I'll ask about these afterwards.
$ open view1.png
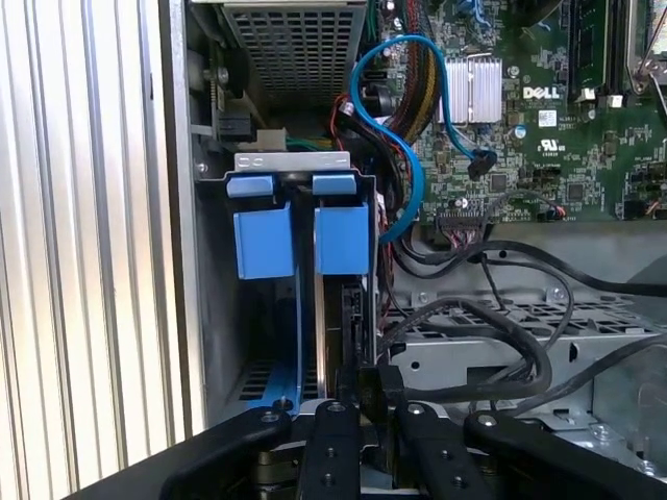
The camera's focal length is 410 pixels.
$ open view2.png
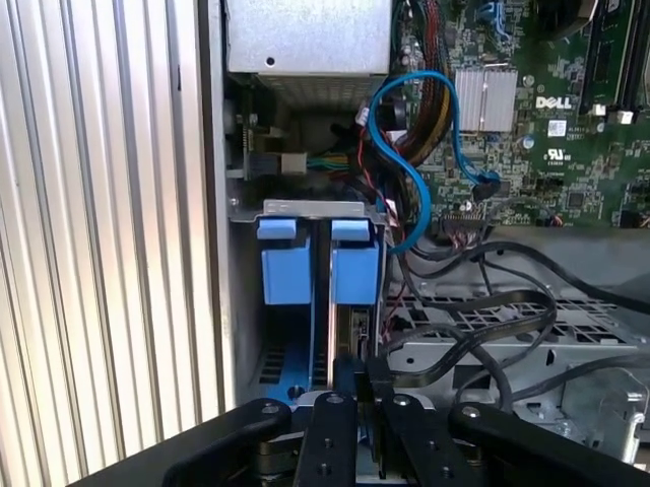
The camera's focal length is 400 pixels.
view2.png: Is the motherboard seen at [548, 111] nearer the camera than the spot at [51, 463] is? Yes.
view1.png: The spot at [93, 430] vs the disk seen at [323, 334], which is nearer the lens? That would be the disk seen at [323, 334].
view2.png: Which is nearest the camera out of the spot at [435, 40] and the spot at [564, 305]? It's the spot at [435, 40].
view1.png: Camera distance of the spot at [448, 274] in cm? 31.3 cm, roughly.
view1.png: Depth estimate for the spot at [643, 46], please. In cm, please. It's 28.8 cm away.
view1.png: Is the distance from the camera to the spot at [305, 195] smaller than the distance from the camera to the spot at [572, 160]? Yes.
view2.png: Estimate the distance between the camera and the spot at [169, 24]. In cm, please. Its depth is about 30.5 cm.
